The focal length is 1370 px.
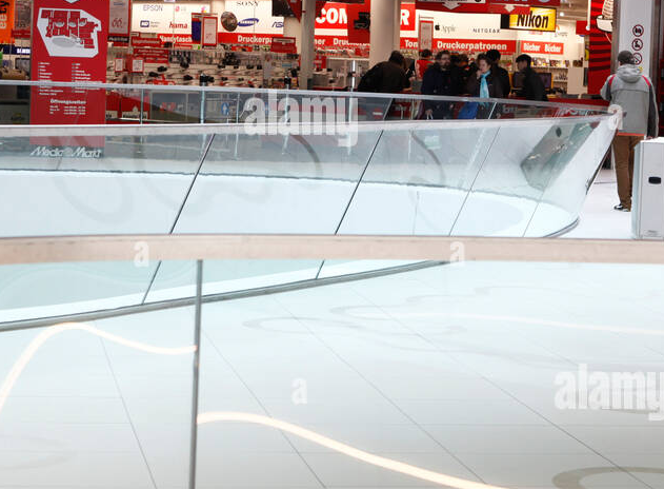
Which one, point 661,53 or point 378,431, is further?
point 661,53

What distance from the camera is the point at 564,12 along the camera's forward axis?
20935 mm

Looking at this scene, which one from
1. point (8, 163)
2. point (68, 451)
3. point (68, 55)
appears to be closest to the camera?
point (68, 451)

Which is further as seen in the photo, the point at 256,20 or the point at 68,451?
the point at 256,20

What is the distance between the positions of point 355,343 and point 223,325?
1.76 feet

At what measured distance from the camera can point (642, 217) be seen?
11.4 m

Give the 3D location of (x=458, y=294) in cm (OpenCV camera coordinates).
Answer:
(43, 17, 470)

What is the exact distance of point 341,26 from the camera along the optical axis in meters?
20.1

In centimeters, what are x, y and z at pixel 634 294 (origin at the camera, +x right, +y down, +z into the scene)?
(105, 17, 479)

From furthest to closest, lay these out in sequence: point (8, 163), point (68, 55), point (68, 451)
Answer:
point (68, 55) > point (8, 163) > point (68, 451)

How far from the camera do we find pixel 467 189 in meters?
11.3

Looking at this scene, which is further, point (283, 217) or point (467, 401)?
point (283, 217)

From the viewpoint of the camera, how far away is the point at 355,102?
15.5m

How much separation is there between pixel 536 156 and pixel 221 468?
7980mm

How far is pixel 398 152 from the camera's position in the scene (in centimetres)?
1082

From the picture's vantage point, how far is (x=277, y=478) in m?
4.27

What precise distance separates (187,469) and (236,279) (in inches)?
26.3

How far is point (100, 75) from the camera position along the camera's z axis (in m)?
18.0

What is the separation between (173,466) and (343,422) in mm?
580

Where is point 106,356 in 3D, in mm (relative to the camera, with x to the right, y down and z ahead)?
(-712, 354, 4340)

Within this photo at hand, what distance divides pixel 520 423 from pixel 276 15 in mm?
15707

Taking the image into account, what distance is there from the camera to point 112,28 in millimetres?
18643

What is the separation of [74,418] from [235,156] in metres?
6.05
